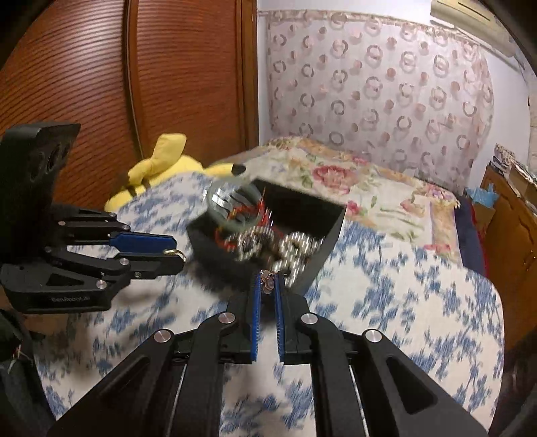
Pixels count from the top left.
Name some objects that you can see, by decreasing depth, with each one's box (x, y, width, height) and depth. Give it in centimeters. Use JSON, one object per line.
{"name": "yellow plush toy", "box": [104, 133, 140, 79], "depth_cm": 61.5}
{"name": "black box", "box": [187, 179, 159, 116], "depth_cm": 26.3}

